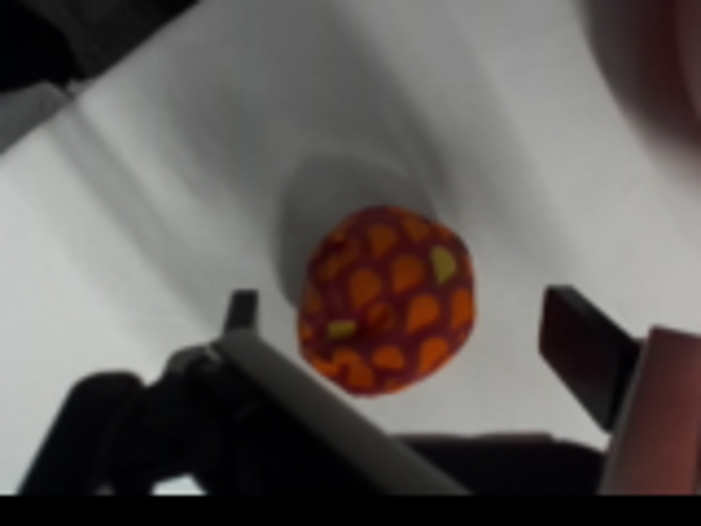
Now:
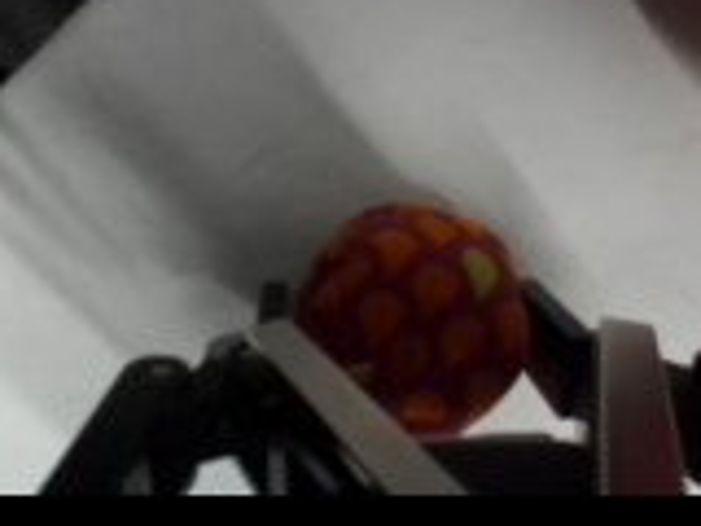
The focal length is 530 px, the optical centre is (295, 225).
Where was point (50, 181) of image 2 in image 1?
[126, 154]
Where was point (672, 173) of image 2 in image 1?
[611, 206]
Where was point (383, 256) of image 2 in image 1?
[369, 241]
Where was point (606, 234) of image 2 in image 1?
[553, 248]
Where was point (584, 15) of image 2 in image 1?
[553, 76]
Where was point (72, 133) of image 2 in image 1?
[148, 120]
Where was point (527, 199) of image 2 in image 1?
[494, 213]
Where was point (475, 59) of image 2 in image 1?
[464, 99]
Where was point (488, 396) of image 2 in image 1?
[437, 356]
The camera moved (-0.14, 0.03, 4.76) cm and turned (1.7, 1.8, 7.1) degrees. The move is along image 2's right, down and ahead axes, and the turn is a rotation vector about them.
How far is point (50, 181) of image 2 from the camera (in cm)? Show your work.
Match in image 1: (126, 154)
Lens distortion: small
Without the rotation = (126, 154) rotated by (-1.7, -1.8, -7.1) degrees = (101, 192)
Shift in x = 101 - 50 = 51 px
Pixels from centre = 101 - 295 = -194 px
Depth = (focal length * move right - pixels from centre * move ahead) / shift = (530 * (-0.14) - (-194) * 4.76) / 51 = (-74.2 - (-923.44)) / 51 = 849.24 / 51 = 16.7 cm
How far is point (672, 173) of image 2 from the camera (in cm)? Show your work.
Match in image 1: (611, 206)
Lens distortion: small
Without the rotation = (611, 206) rotated by (-1.7, -1.8, -7.1) degrees = (585, 185)
Shift in x = 585 - 672 = -87 px
Pixels from centre = 585 - 295 = 290 px
Depth = (focal length * move right - pixels from centre * move ahead) / shift = (530 * (-0.14) - 290 * 4.76) / (-87) = (-74.2 - 1380.4) / (-87) = -1454.6 / (-87) = 16.7 cm
